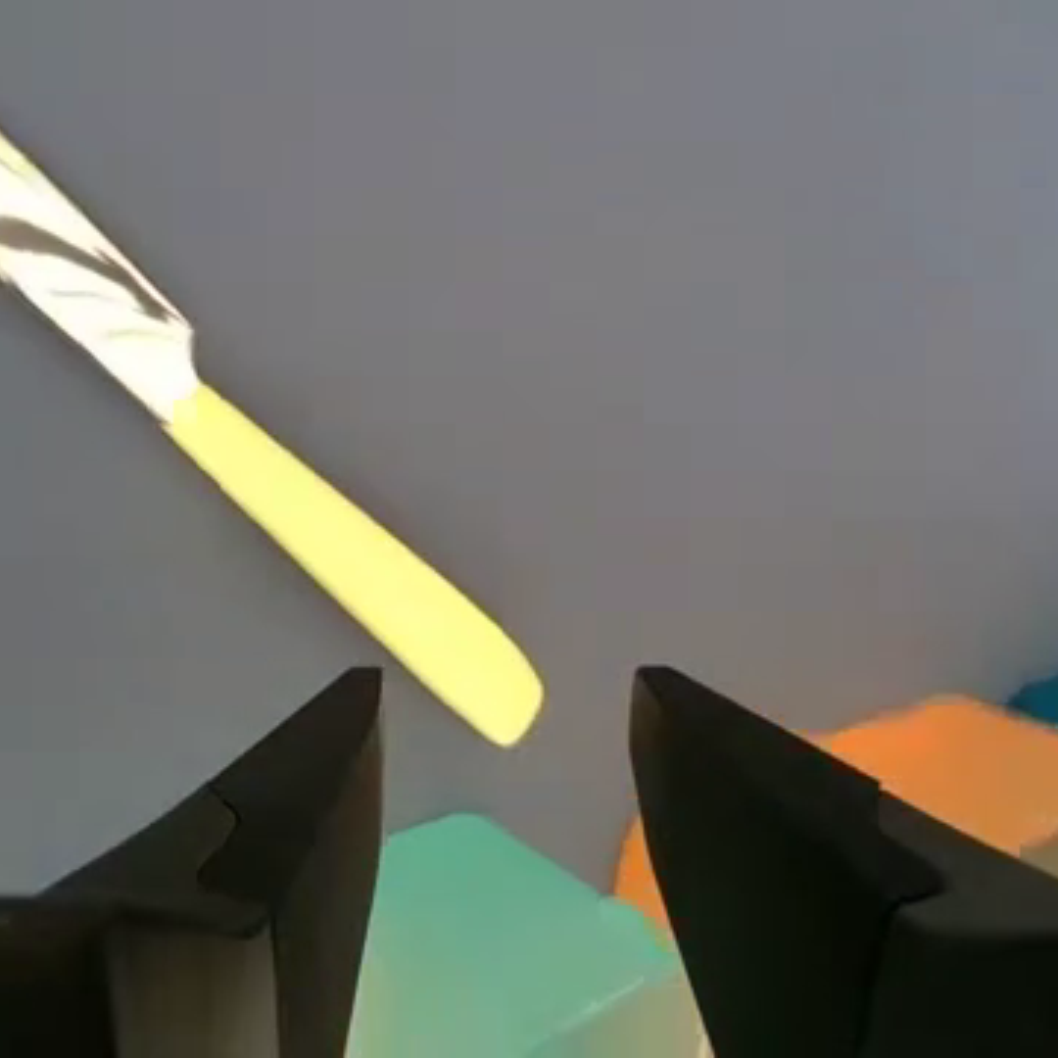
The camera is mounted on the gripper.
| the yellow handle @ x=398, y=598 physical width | 1.6 centimetres. |
